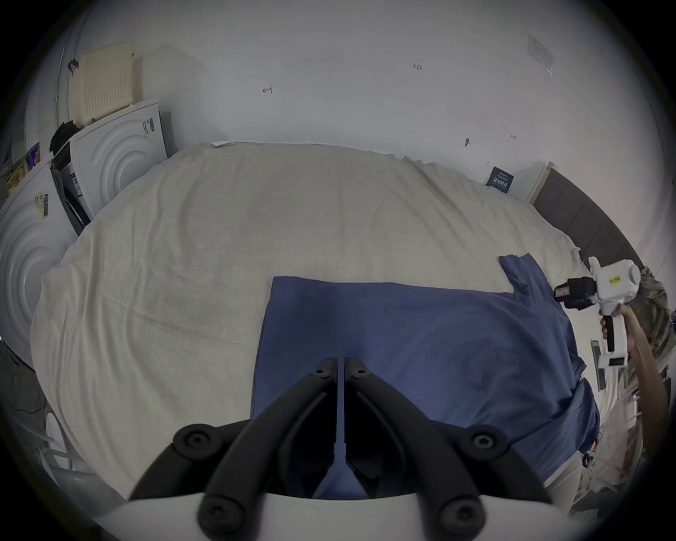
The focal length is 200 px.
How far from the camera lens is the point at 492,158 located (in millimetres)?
756

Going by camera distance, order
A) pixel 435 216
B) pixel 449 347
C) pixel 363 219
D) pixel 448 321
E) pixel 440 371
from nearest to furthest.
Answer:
pixel 440 371 < pixel 449 347 < pixel 448 321 < pixel 363 219 < pixel 435 216

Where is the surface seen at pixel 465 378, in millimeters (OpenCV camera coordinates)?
(154, 130, 190)

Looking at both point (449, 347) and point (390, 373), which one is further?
point (449, 347)

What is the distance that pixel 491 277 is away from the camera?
31.9cm

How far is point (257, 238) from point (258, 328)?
15.3cm

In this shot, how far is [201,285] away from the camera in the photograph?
231 millimetres

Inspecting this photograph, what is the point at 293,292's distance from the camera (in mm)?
242

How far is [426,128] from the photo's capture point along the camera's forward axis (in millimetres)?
724

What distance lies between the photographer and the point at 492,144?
2.302ft

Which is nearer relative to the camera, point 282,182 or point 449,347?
point 449,347

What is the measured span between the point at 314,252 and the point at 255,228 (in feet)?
0.38

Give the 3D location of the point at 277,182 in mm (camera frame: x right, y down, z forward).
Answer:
(-146, -213, 438)

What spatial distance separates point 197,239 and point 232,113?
2.900 feet

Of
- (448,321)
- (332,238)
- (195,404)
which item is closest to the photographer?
(195,404)

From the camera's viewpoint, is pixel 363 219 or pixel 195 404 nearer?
pixel 195 404

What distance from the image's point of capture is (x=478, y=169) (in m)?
0.82

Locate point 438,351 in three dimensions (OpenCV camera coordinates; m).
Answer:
(0.122, 0.098, 0.213)

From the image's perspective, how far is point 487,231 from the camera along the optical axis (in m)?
0.43

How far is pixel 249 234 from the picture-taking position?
12.01 inches

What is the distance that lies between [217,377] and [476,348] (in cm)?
31.7

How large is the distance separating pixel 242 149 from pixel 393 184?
586 millimetres

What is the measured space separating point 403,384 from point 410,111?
1004 millimetres
